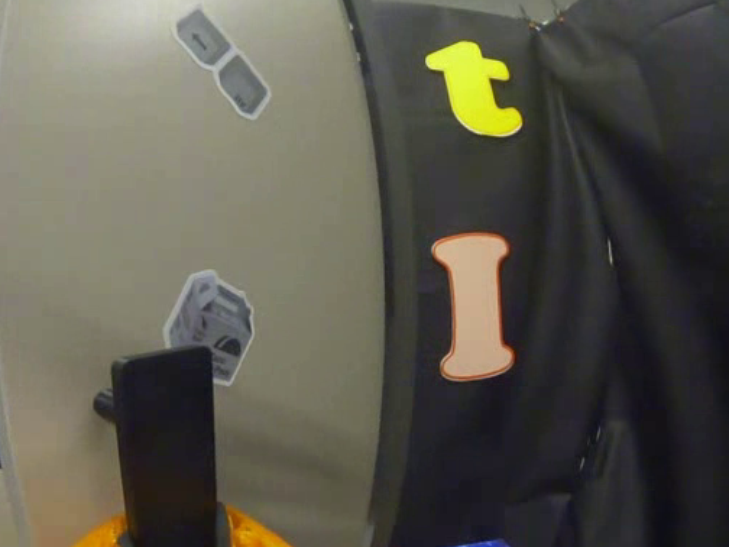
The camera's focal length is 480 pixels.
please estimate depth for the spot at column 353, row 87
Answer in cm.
30.0
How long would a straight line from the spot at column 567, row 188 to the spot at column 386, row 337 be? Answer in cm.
83.3
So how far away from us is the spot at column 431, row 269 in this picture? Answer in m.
0.918
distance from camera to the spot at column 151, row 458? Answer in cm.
10.6
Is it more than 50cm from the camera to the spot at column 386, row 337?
no
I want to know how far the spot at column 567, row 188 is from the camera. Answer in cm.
95.5
